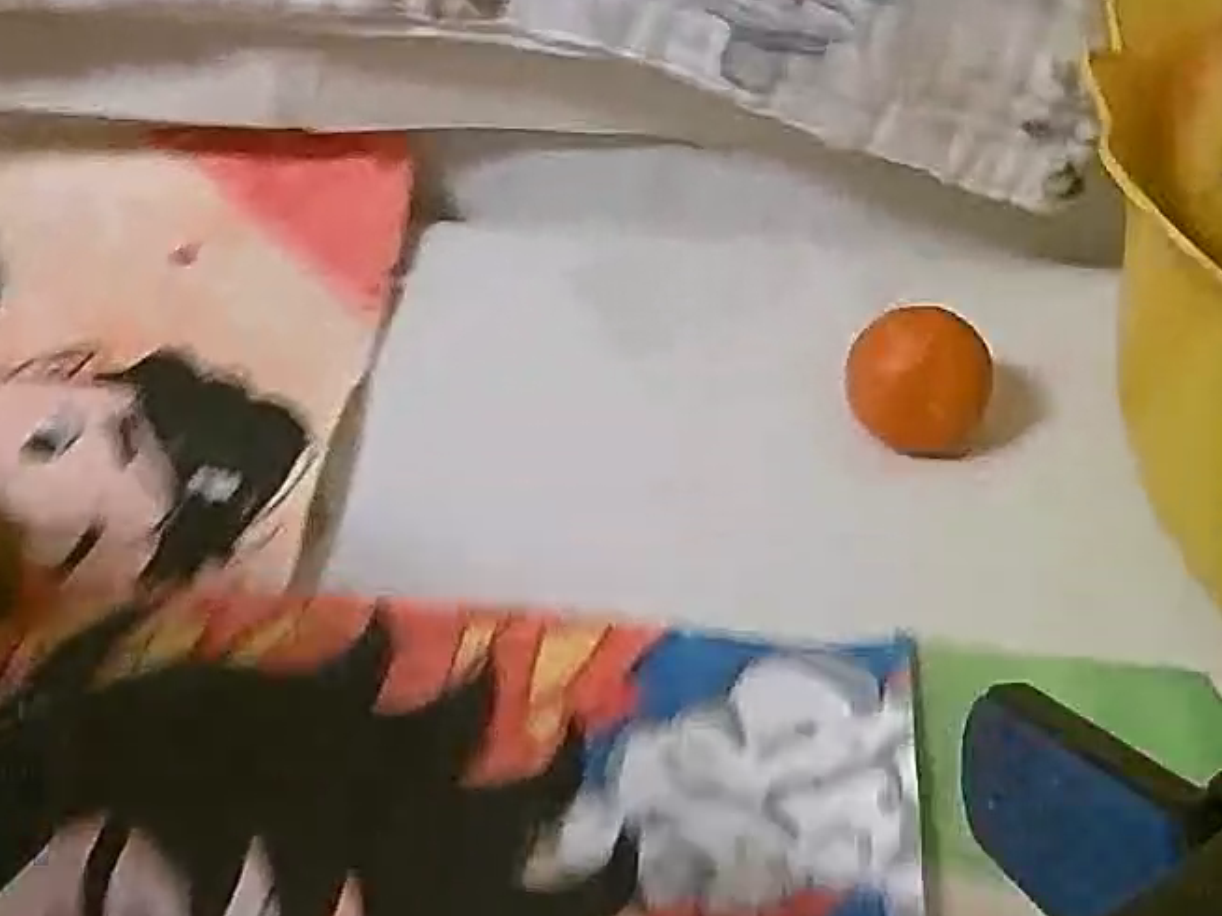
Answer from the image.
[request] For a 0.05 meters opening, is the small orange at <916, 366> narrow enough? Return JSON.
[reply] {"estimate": true}
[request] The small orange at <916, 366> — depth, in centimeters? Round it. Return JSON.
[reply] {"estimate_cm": 31}
